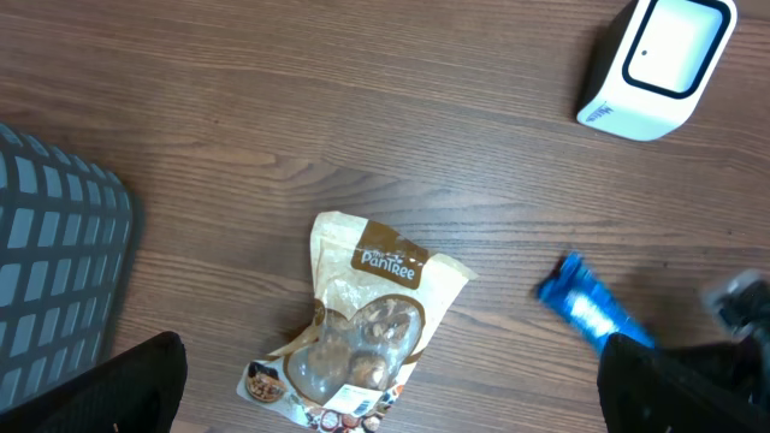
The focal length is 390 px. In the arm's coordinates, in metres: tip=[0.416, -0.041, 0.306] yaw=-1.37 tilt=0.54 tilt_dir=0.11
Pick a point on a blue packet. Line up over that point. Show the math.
Blue packet: pixel (575, 295)
Spot straight below the gripper: (370, 278)
Offset right in the image ≈ 0.204 m
Offset up in the image ≈ -0.018 m
Image right, in the arm's axes = (cos(yaw), sin(yaw)) = (cos(-1.37), sin(-1.37)) = (0.199, -0.980)
Image up, in the arm's axes = (-sin(yaw), cos(yaw)) = (0.980, 0.199)
Move = offset right × image right + offset up × image up = 0.204 × (0.199, -0.980) + (-0.018) × (0.980, 0.199) = (0.023, -0.204) m
Target = tip + move = (0.416, -0.041) + (0.023, -0.204) = (0.439, -0.245) m
Distance to move = √(0.023² + (-0.204)²) = 0.205 m
Lined up before moving (within 0.02 m)? 0.205 ≥ 0.02, so no
